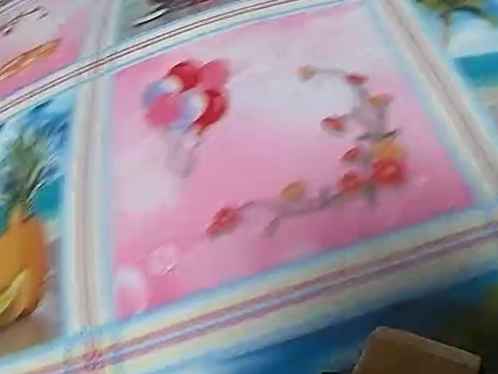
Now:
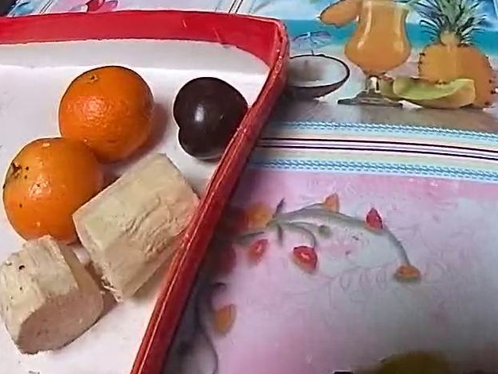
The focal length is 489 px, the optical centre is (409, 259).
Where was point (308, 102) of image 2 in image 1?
out of view
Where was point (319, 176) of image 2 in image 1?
out of view
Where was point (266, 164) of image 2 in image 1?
out of view
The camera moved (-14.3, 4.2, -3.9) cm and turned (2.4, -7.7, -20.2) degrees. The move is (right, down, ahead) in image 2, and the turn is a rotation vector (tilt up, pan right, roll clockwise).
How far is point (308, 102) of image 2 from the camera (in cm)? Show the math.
Same point in image 1: out of view, so can't triangulate
Depth ≈ 18.4 cm
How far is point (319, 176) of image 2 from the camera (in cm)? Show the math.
Same point in image 1: out of view, so can't triangulate
Depth ≈ 16.6 cm
